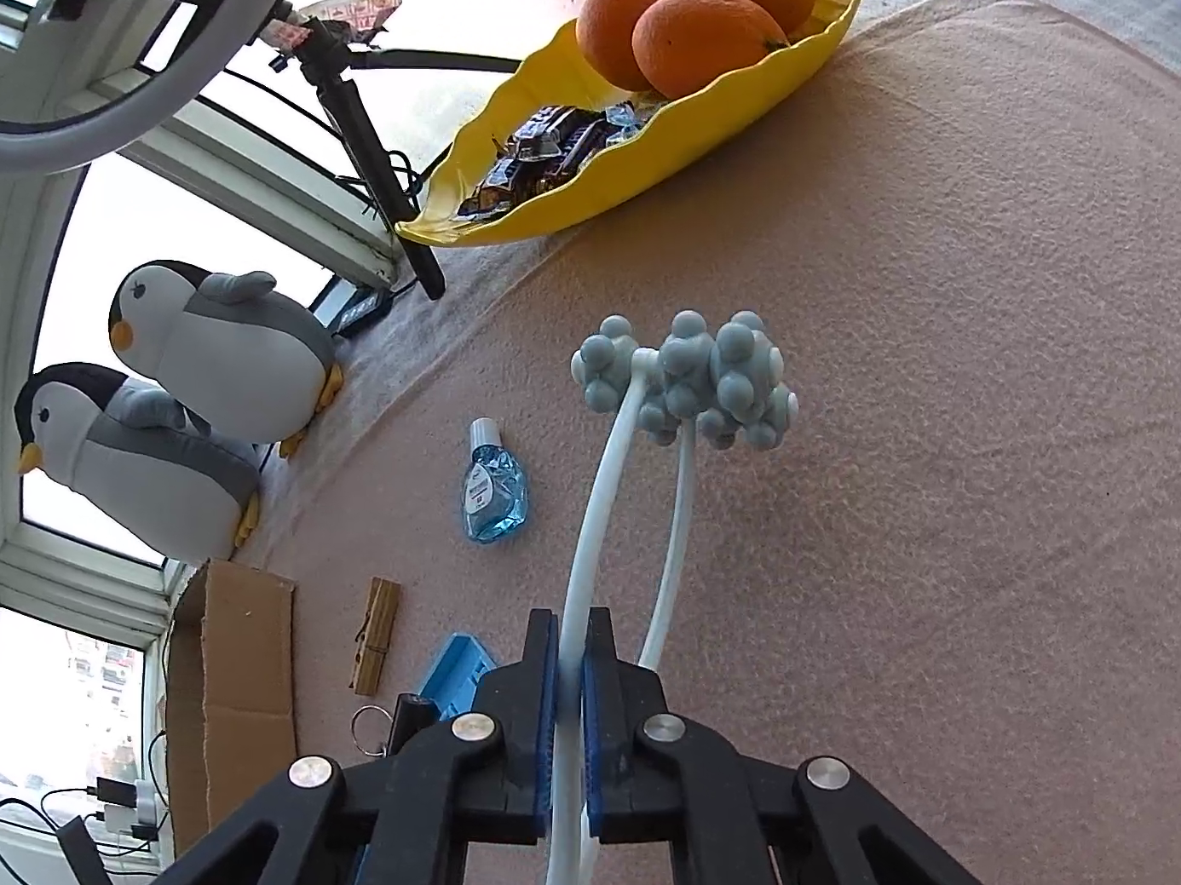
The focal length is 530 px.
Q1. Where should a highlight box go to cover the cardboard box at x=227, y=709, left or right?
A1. Left

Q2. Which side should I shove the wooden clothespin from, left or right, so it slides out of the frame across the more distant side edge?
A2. Left

